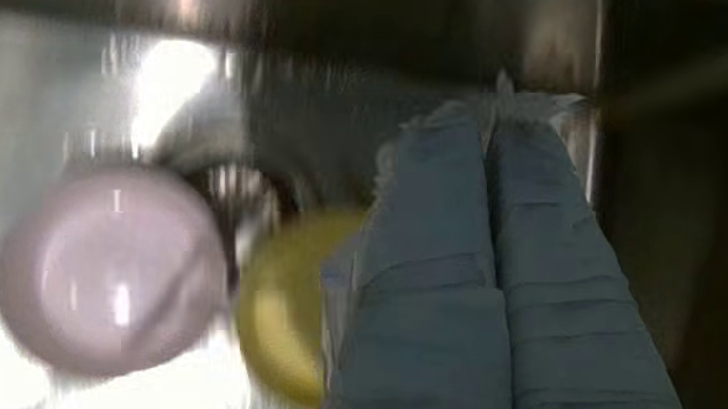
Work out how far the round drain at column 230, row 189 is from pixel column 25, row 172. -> about 11.9 centimeters
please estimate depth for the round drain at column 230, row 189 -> about 48.3 centimeters
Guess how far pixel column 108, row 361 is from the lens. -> about 46.6 centimeters
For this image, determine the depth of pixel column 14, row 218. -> about 47.2 centimeters
